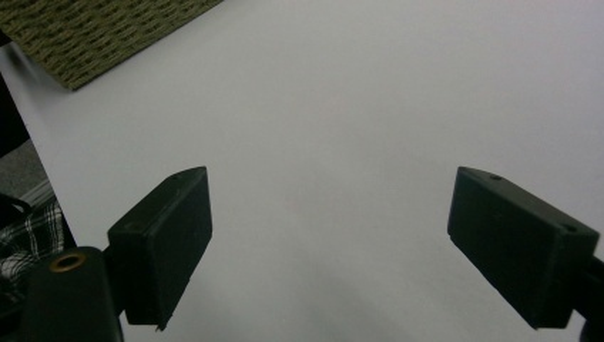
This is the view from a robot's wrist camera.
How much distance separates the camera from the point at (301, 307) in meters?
0.19
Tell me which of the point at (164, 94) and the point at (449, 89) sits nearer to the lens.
point at (449, 89)
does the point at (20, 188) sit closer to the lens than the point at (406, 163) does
no
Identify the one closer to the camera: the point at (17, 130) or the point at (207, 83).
point at (207, 83)
